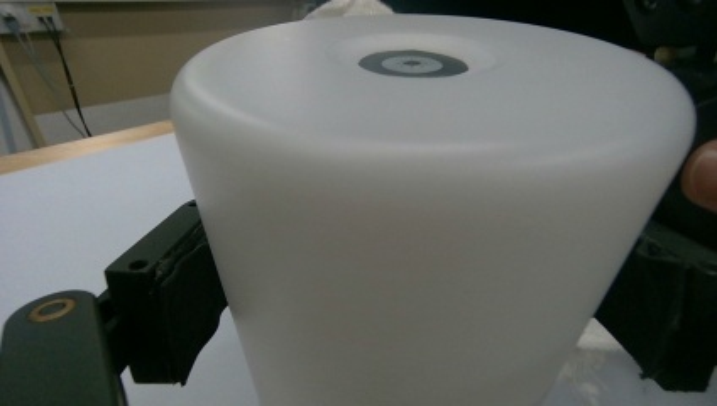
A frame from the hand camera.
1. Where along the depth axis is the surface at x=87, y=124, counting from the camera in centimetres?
~138.1 centimeters
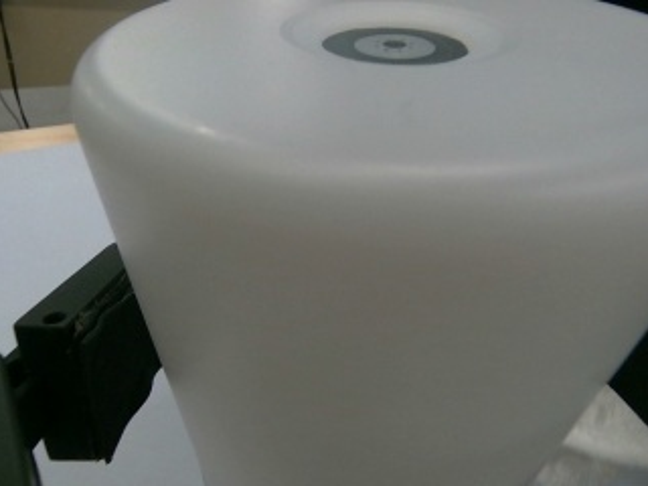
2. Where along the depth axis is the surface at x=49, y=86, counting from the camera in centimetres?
~138.4 centimeters
